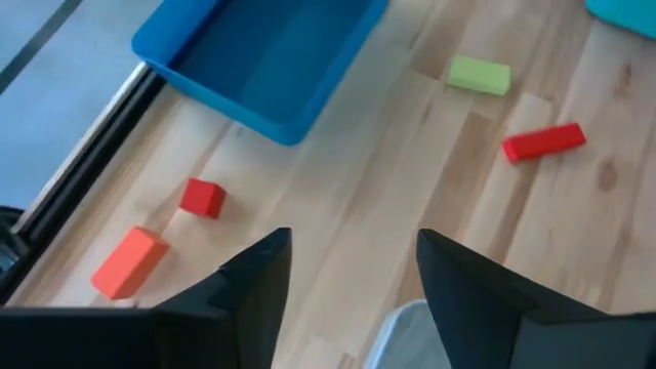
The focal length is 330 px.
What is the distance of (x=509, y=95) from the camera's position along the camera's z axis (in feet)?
1.192

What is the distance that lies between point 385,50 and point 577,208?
26.1 cm

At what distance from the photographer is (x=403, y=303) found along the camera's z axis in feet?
0.991

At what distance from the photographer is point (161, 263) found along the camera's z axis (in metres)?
0.320

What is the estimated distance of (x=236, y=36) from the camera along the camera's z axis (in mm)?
389

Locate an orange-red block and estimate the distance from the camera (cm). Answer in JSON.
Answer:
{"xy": [129, 260], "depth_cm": 29.1}

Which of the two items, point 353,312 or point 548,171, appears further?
point 548,171

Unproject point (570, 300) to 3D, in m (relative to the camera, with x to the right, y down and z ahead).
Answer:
(0.046, 0.022, 0.063)

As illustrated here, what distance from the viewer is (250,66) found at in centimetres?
37.9

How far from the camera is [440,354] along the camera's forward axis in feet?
0.949

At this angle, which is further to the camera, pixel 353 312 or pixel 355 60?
pixel 355 60

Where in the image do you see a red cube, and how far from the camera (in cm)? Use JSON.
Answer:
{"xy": [201, 197], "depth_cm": 30.8}

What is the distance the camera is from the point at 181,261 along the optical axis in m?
0.321

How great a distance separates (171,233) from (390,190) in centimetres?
22.2

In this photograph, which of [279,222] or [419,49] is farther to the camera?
[419,49]

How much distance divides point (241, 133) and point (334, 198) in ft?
0.404

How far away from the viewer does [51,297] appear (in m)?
0.313

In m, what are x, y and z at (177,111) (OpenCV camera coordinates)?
(-0.168, -0.084, 0.365)

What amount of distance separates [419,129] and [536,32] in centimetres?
19.2
